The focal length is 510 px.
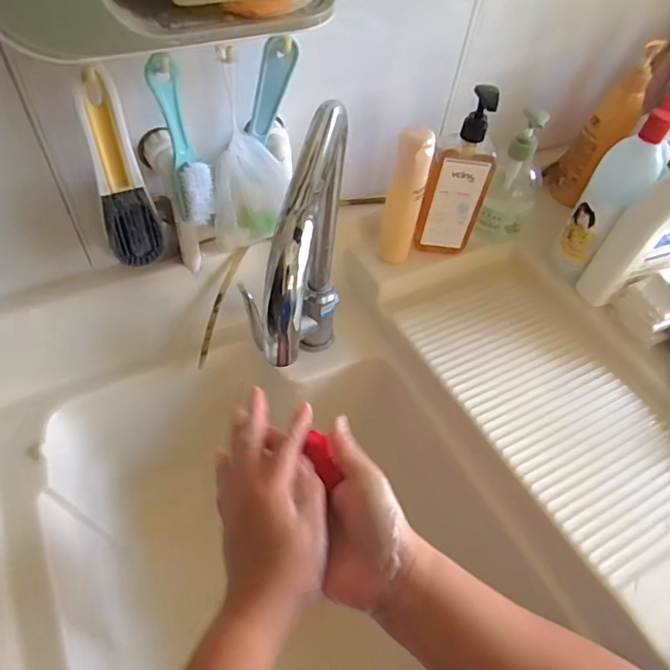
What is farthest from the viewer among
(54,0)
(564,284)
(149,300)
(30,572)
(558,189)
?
(558,189)

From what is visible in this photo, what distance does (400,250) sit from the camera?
63.2 centimetres

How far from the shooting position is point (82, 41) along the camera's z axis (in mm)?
306

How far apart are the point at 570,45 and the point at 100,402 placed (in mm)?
742

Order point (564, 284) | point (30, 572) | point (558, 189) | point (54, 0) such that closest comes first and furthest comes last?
point (54, 0), point (30, 572), point (564, 284), point (558, 189)

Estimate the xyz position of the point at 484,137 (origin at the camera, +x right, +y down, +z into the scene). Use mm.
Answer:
(166, -218, 564)

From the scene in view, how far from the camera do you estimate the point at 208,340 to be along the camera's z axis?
0.596 metres

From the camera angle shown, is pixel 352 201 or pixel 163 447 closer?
pixel 163 447

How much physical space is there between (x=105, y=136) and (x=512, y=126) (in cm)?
52.1

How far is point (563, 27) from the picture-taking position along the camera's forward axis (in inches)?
25.55

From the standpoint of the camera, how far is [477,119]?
0.540 m

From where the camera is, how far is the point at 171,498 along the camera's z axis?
60.9 cm

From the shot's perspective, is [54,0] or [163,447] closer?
[54,0]

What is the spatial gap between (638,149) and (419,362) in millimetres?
325

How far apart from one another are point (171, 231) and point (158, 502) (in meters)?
0.317

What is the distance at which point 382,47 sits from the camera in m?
0.589

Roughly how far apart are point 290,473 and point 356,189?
43.5 centimetres

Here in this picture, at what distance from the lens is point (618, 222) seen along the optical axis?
1.877 ft

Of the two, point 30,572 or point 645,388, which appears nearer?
point 30,572

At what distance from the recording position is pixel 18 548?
0.466 m

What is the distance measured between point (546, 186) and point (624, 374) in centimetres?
32.7

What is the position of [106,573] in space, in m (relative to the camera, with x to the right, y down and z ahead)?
(-0.252, 0.262, 0.562)

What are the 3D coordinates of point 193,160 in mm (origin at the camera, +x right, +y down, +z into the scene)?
(-130, -161, 470)
